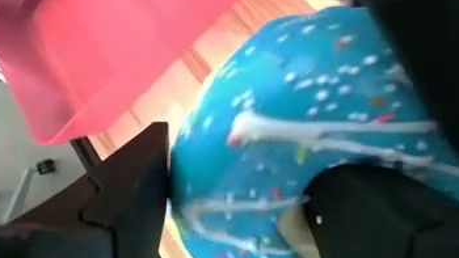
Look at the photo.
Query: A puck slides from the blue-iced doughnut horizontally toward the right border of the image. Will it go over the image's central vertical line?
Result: no
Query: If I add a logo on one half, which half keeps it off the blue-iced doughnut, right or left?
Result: left
